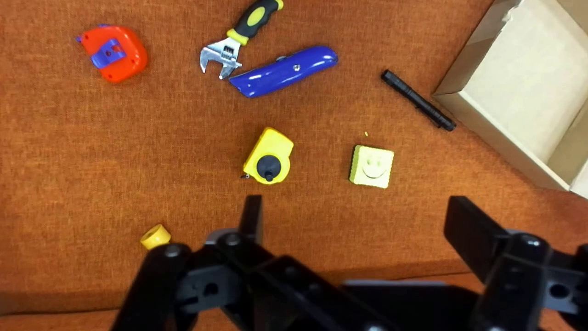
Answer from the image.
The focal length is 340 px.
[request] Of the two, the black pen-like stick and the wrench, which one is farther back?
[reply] black pen-like stick
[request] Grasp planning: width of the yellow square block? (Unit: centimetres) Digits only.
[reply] 5.4
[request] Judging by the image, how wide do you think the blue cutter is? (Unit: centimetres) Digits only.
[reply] 3.4
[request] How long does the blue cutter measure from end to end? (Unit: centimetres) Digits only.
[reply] 12.9
